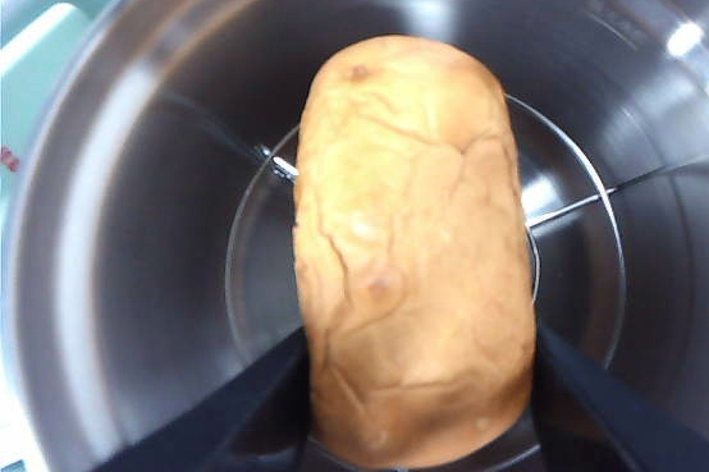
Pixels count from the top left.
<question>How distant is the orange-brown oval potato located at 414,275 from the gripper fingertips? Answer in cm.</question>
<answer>Roughly 3.7 cm</answer>
